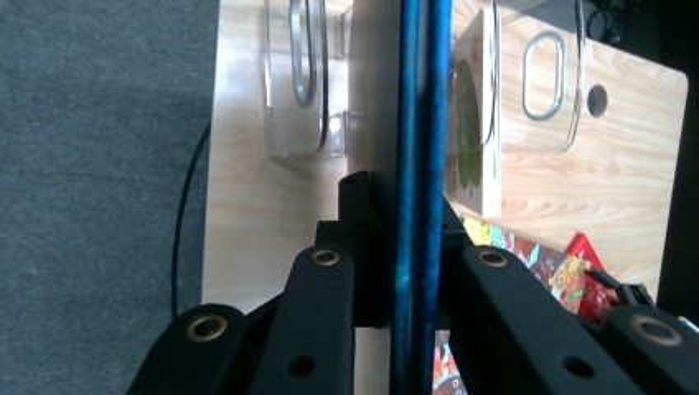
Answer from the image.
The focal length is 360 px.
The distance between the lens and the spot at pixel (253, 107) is 34 centimeters.
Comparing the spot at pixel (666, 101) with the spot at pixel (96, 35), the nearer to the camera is the spot at pixel (666, 101).
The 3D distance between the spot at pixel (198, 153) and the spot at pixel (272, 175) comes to 64 centimeters.
